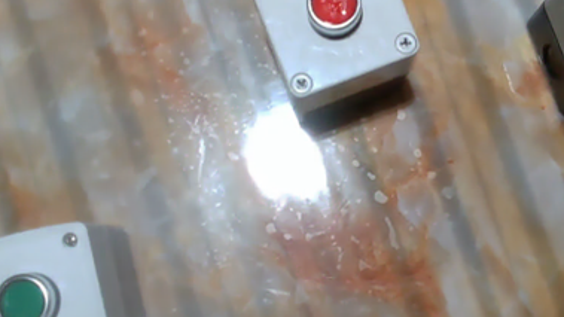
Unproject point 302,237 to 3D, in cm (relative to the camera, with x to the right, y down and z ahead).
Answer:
(1.3, 5.1, 43.4)

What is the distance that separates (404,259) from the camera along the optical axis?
42.8cm

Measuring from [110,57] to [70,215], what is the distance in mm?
106

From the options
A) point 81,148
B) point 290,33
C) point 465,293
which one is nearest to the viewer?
point 290,33

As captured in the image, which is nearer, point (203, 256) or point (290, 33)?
point (290, 33)

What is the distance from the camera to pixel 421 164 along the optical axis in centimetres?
43.5

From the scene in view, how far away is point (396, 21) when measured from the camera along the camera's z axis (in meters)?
0.362

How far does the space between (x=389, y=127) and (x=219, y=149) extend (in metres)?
0.112

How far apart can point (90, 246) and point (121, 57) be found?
14.4 cm

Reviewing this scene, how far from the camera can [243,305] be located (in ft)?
1.410

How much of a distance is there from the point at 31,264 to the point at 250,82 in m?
0.175

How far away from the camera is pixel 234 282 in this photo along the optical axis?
1.418 ft

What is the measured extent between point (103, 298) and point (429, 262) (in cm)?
20.0

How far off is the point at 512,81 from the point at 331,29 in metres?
0.154

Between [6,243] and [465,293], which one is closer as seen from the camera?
[6,243]

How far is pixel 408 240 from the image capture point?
16.89 inches

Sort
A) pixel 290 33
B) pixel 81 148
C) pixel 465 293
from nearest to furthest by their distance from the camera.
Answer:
pixel 290 33, pixel 465 293, pixel 81 148

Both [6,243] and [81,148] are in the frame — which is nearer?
[6,243]

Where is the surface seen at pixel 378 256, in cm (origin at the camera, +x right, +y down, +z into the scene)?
(6.2, 6.3, 42.9)

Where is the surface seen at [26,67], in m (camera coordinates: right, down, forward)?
(-0.166, -0.059, 0.460)

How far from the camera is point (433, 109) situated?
43.9cm

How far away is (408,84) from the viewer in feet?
1.453

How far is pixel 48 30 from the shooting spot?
0.463m
